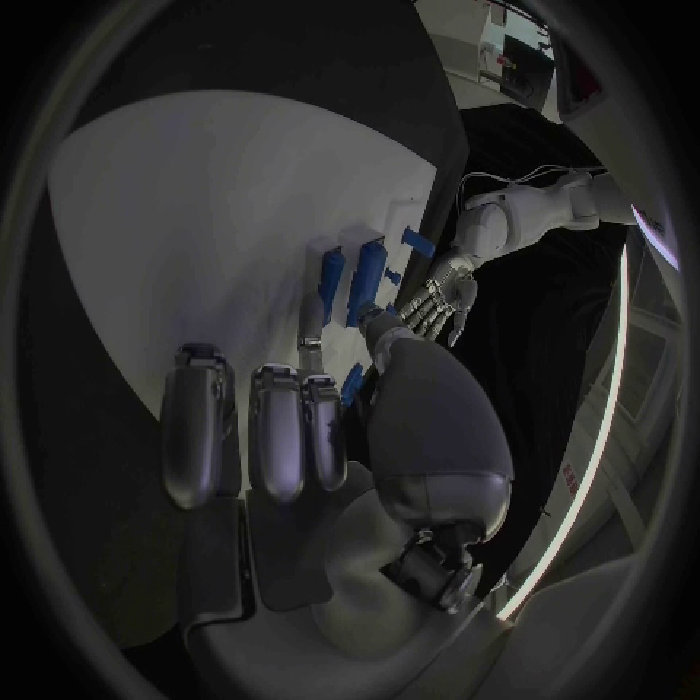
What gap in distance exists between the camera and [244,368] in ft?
0.390

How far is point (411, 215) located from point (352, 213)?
5.77 inches

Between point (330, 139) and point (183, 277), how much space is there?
0.320ft

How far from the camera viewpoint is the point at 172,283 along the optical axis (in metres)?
0.060

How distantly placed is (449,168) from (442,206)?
0.103 metres

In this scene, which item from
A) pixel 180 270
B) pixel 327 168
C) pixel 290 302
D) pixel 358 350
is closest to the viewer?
pixel 180 270

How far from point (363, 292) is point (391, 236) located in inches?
3.77

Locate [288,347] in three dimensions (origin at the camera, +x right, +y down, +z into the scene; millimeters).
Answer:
(-45, -1, 152)

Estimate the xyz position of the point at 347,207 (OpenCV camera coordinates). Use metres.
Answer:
(0.003, -0.084, 0.132)

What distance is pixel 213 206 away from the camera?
0.201ft

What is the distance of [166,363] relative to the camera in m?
0.070

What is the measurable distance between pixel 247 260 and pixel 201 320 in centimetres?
3.2

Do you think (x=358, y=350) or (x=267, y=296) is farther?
(x=358, y=350)

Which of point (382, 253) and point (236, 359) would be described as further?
point (382, 253)

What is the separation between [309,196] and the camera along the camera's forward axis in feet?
0.328

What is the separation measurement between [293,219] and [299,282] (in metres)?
0.037

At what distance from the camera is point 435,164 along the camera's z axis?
9.69 inches

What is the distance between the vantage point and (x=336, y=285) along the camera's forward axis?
0.134m

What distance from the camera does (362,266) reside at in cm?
14.7

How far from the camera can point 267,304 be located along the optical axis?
4.46 inches

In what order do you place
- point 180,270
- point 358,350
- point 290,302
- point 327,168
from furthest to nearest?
point 358,350 → point 290,302 → point 327,168 → point 180,270

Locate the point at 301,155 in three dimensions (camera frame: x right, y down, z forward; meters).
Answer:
(-0.022, -0.080, 0.081)

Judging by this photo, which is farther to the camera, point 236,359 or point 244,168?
point 236,359
